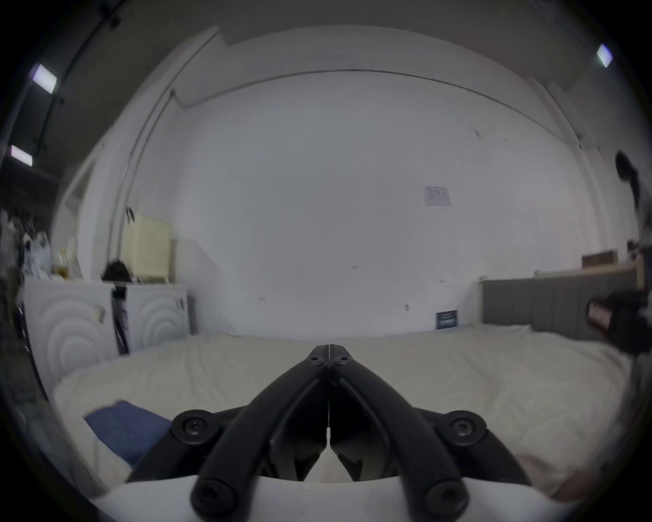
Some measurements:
Operator: Please report the distance between the lens and the spot at (197, 361). I need it in meters.
Robot: ~0.654 m.
Operator: Do you think the spot at (357, 181) or the spot at (422, 350) is closer to the camera?
Robot: The spot at (422, 350).
Operator: Depth-wise, which is further back, the spot at (300, 400) or the spot at (254, 122)?
Robot: The spot at (254, 122).
Operator: Depth-wise, the spot at (190, 375) or the spot at (468, 259): which comes first?
Robot: The spot at (190, 375).
Operator: Estimate the true distance between the spot at (422, 350) and the spot at (254, 122). I need it in meters.
Robot: ~2.203 m.
